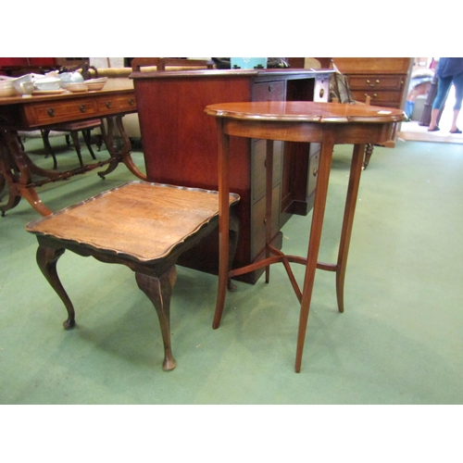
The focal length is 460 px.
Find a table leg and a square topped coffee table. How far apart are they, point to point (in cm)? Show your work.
Table leg: at (314, 240), depth ≈ 131.0 cm
Square topped coffee table: at (131, 238), depth ≈ 136.4 cm
Offset across the image ≈ 52.9 cm
Depth offset = 136.4 - 131.0 = 5.4 cm
Distance = sqrt(offset across the image^2 + depth offset^2) = sqrt(52.9^2 + 5.4^2) = 53.2 cm
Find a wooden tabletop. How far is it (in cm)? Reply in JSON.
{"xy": [306, 112], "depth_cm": 123.6}
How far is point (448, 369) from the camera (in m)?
1.448
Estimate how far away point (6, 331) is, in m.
1.638
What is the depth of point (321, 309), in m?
1.736
